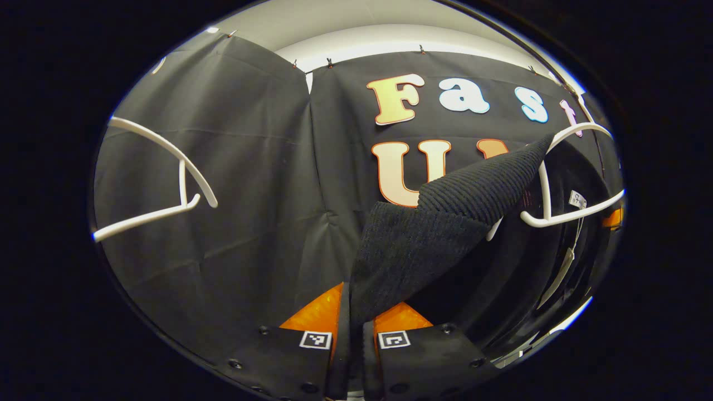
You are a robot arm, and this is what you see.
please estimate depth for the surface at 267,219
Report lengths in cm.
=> 53.4
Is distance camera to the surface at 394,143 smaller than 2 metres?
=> Yes
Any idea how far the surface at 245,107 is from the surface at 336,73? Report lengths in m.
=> 0.689
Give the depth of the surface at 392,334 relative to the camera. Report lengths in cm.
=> 6.2
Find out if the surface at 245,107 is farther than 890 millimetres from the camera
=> No
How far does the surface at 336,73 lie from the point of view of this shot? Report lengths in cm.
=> 81.5
